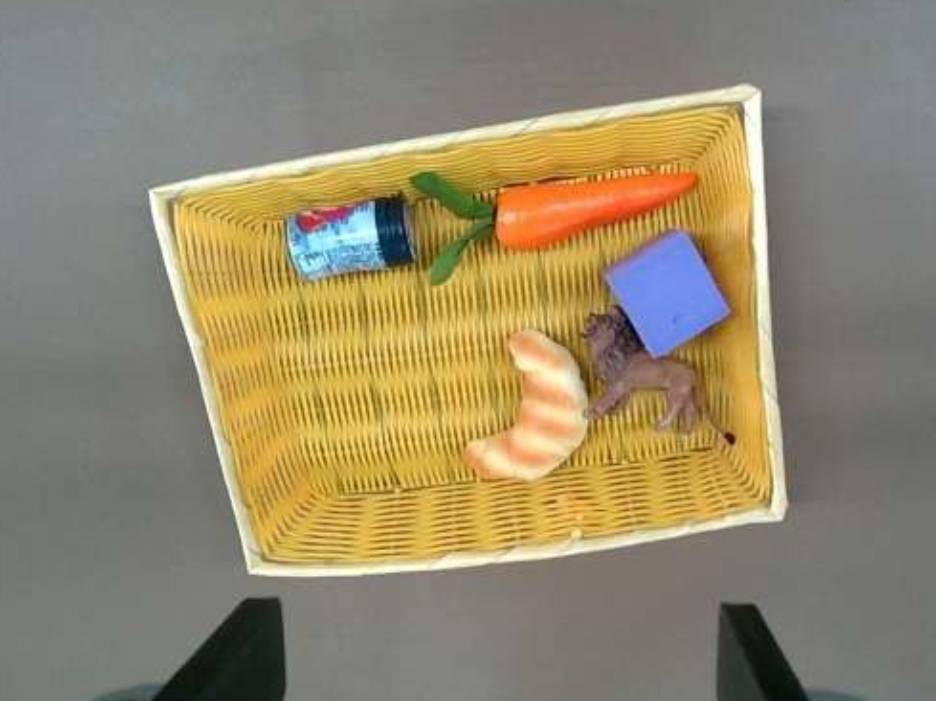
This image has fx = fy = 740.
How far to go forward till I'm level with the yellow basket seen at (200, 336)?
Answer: Approx. 13.4 in.
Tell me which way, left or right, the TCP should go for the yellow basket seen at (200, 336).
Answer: Left, as far as I can tell.
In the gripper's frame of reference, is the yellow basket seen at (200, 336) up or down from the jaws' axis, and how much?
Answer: It's 1.2 in up.
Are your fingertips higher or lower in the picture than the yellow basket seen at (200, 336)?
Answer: The fingertips are lower in the picture.
